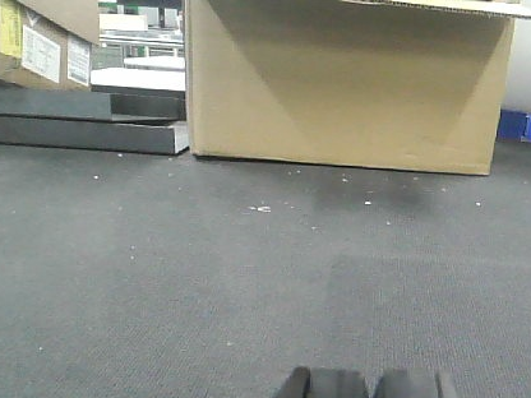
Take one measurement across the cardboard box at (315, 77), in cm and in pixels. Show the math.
Physical size: about 43.4 cm
Endpoints: (189, 70), (505, 89)
Size in the image = sqrt((505 - 189)^2 + (89 - 70)^2) = 317 px
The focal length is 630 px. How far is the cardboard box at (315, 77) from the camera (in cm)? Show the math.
Distance = focal length * physical size / size in the image = 630 * 43.4 / 317 = 86.3 cm
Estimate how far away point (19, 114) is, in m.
0.847
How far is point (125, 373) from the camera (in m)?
0.378
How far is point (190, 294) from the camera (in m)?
0.488
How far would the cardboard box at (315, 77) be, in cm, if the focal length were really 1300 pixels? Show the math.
Distance = focal length * physical size / size in the image = 1300 * 43.4 / 317 = 178.0 cm
